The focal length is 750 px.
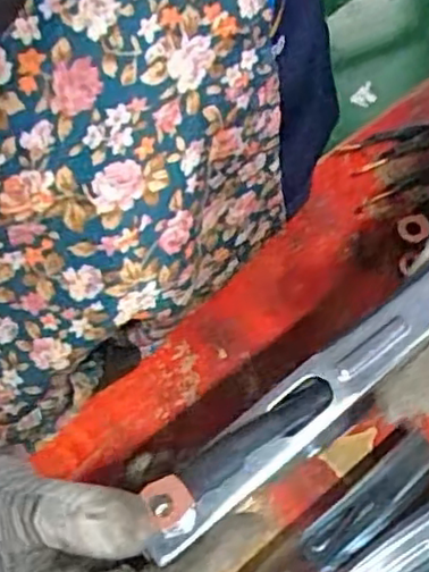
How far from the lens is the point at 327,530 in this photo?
1.076 ft

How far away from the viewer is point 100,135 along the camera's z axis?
0.227 m

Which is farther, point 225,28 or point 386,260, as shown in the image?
point 386,260

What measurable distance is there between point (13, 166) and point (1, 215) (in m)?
0.016

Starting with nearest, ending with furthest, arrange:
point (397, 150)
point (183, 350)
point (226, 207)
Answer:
point (226, 207), point (183, 350), point (397, 150)

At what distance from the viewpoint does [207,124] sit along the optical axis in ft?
0.792

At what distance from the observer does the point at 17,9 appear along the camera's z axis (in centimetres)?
20.7

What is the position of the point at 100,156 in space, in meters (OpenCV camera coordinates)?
(-0.034, -0.038, 0.230)

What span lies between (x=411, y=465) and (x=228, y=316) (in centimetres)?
12.2

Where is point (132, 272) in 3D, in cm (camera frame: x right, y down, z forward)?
(-2.7, -0.4, 25.1)

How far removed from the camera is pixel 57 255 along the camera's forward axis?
0.244 meters

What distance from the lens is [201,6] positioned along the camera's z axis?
22.3 centimetres

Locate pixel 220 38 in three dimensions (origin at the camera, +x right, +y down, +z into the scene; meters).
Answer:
(0.002, -0.073, 0.231)

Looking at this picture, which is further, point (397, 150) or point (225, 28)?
point (397, 150)

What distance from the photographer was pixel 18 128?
0.216 m

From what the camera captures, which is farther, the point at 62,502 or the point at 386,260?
the point at 386,260

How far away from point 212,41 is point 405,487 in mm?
217

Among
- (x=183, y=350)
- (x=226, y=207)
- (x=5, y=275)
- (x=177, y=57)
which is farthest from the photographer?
(x=183, y=350)

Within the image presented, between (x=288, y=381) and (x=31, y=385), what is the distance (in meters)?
0.092

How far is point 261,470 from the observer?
0.857 ft

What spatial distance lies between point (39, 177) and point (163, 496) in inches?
4.23

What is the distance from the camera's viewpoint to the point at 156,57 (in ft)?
0.731
